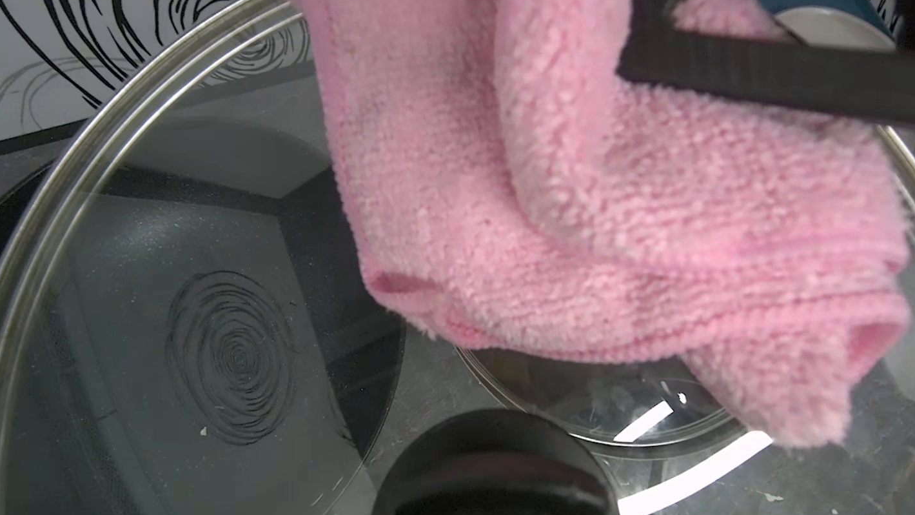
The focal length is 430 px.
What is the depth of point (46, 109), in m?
0.419
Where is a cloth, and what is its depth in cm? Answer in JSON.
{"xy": [583, 216], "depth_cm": 7.2}
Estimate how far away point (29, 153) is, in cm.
40.3
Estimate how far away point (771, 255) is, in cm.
7.3
